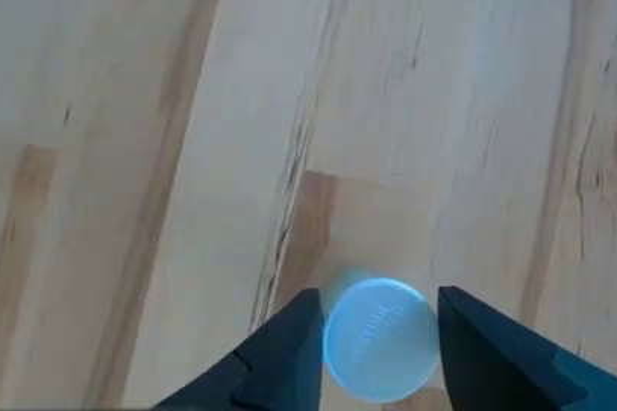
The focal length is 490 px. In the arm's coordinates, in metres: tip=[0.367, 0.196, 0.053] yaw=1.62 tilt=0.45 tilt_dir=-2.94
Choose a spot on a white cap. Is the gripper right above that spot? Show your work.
White cap: at (382, 322)
Where the gripper would land: (387, 305)
Error right in the image ≈ -0.001 m
Error up in the image ≈ -0.003 m
Image right, in the arm's axes = (cos(yaw), sin(yaw)) = (cos(1.62), sin(1.62)) = (-0.049, 0.999)
Image up, in the arm's axes = (-sin(yaw), cos(yaw)) = (-0.999, -0.049)
Move = error right × image right + error up × image up = -0.001 × (-0.049, 0.999) + (-0.003) × (-0.999, -0.049) = (0.003, -0.001) m
Goal = tip + move = (0.367, 0.196) + (0.003, -0.001) = (0.370, 0.195) m
Distance to move = √(0.003² + (-0.001)²) = 0.003 m
Lined up (within 0.02 m)? 0.003 < 0.02, so yes
